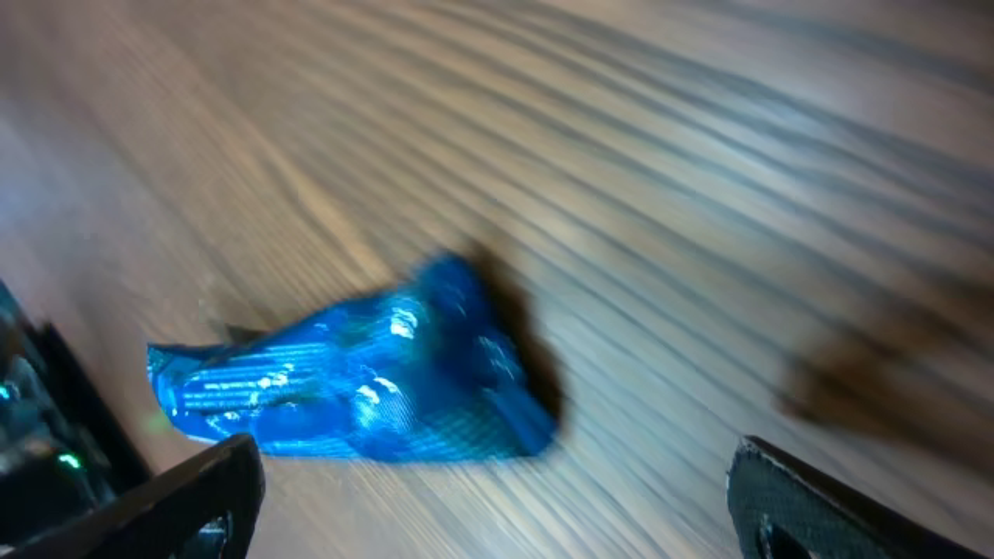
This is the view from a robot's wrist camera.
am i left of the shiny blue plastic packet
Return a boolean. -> false
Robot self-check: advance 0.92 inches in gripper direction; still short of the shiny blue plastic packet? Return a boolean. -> true
